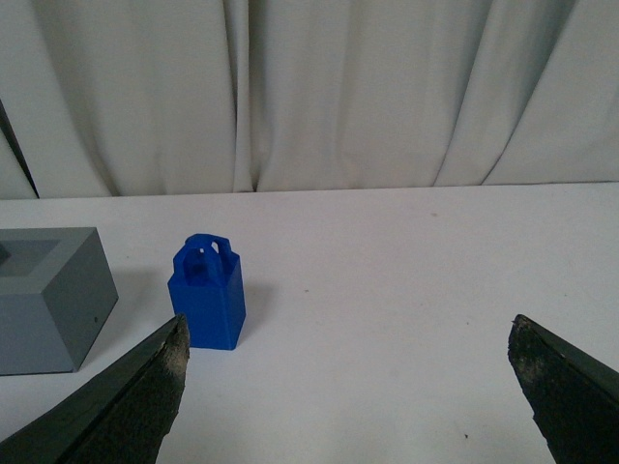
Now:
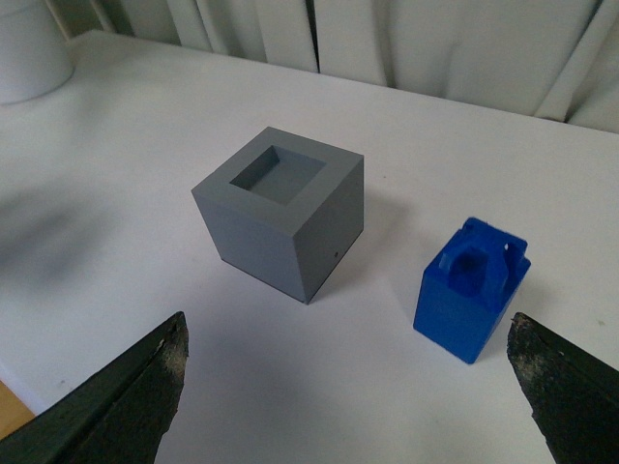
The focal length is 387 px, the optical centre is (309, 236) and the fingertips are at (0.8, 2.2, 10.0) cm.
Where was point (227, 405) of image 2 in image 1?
out of view
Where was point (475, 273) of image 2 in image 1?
[203, 270]
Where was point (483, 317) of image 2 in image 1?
[217, 293]
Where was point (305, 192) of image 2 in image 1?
[44, 261]
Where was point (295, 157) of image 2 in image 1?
[25, 244]
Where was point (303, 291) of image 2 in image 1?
[69, 357]
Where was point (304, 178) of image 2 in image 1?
[39, 256]
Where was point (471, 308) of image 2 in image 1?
[208, 292]
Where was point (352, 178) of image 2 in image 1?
[90, 244]
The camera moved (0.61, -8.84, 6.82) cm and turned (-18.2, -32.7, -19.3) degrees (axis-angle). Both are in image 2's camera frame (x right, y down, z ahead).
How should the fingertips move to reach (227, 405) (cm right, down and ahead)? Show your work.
In image 1: out of view, so can't triangulate
Depth ≈ 25.0 cm
Right of the camera = (x - centre x) * depth / focal length = (227 - 309) * 25.0 / 387 = -5.3 cm
Down from the camera = (y - centre y) * depth / focal length = (405 - 236) * 25.0 / 387 = 10.9 cm
From the fingertips = (right, down, depth) - fingertips = (-5.3, 10.9, 25.0) - (0.8, 2.2, 10.0) = (-6.1, 8.7, 15.0) cm
Between the fingers? no
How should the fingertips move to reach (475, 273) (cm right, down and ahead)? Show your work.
In image 1: (203, 270)
Lens distortion: small
Without the rotation = (203, 270) rotated by (18.2, 32.7, 19.3) degrees = (445, 144)
Disparity in y = 144 - 273 = -129 px
Pixels from centre = 144 - 236 = -92 px
Depth = (focal length * move down - pixels from centre * move ahead) / disparity = (387 * (-8.84) - (-92) * 6.82) / (-129) = (-3421.08 - (-627.44)) / (-129) = -2793.64 / (-129) = 21.7 cm
Right of the camera = (x - centre x) * depth / focal length = (475 - 309) * 21.7 / 387 = 9.3 cm
Down from the camera = (y - centre y) * depth / focal length = (273 - 236) * 21.7 / 387 = 2.1 cm
From the fingertips = (right, down, depth) - fingertips = (9.3, 2.1, 21.7) - (0.8, 2.2, 10.0) = (8.5, -0.1, 11.7) cm
Between the fingers? no
